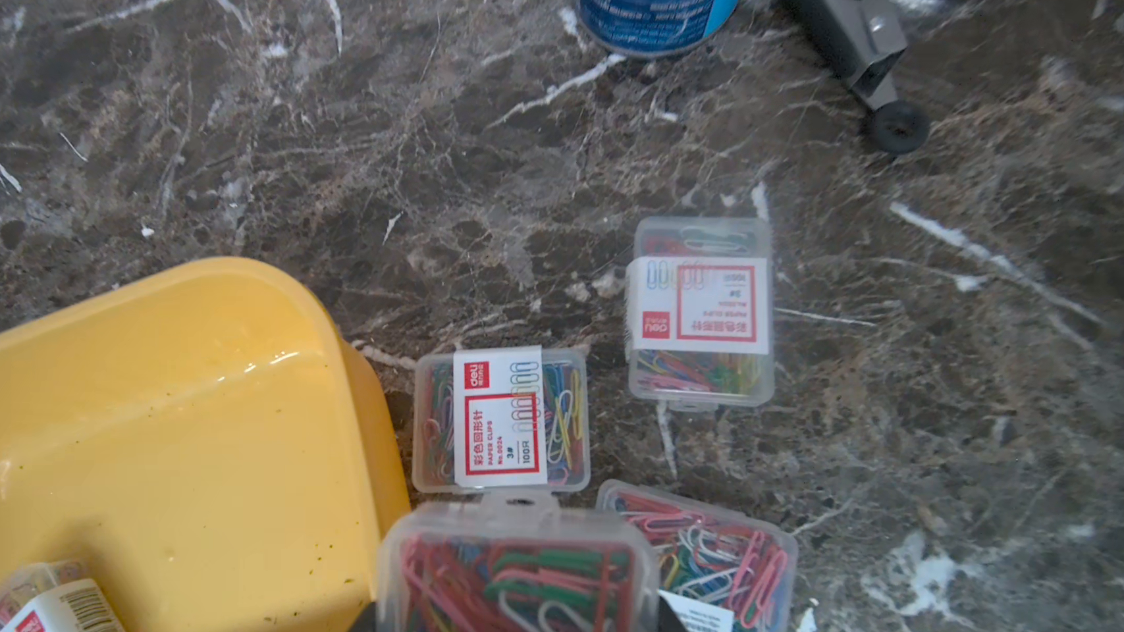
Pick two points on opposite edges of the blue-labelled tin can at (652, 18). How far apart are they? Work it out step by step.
Physical size ~ 6.8 cm
Opposite edges: (581, 18), (726, 18)
Size in the image = 726 - 581 = 145 px
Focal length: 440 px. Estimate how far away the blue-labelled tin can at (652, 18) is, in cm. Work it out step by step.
Distance from the camera = focal length * physical size / size in the image = 440 * 6.8 / 145 = 20.6 cm
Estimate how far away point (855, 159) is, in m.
0.198
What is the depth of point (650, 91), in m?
0.216
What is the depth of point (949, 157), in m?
0.193
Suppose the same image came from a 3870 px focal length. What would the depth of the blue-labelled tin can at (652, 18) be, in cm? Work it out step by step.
Distance from the camera = focal length * physical size / size in the image = 3870 * 6.8 / 145 = 181.5 cm
